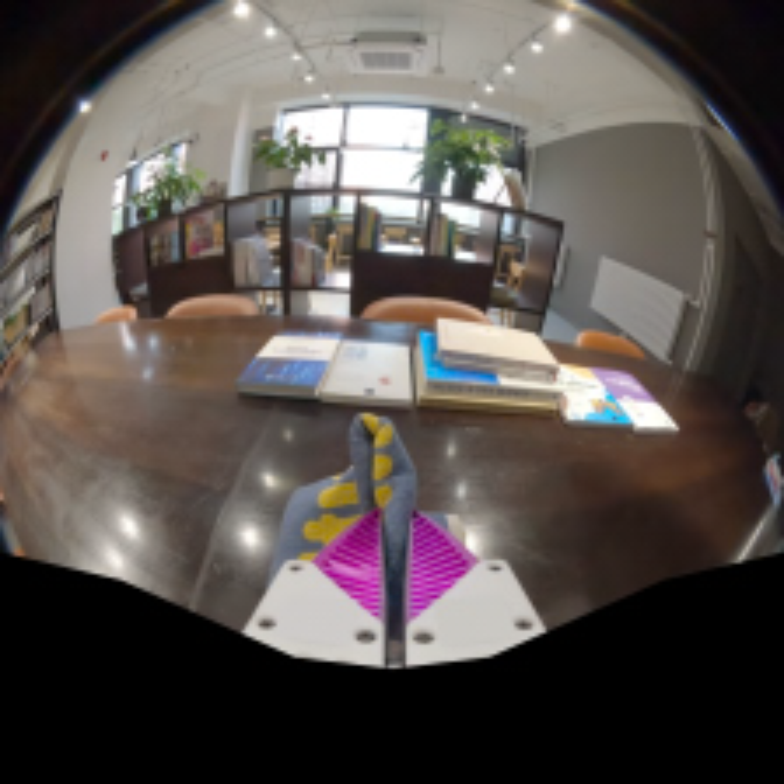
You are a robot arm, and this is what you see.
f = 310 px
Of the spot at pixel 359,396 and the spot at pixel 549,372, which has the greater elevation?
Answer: spot at pixel 549,372
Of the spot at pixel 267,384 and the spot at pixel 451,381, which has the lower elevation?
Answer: spot at pixel 267,384
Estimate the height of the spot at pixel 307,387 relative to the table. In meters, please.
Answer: 0.028
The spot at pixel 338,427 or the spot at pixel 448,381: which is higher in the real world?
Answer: spot at pixel 448,381
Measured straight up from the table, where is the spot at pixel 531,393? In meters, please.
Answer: 0.039
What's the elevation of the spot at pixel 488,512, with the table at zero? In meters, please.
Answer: 0.000
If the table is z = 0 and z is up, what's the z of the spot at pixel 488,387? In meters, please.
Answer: 0.043
